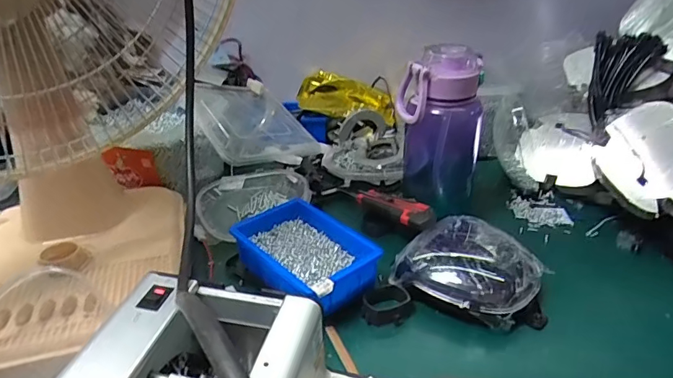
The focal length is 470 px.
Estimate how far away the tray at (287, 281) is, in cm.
51.3
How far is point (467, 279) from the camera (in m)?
0.463
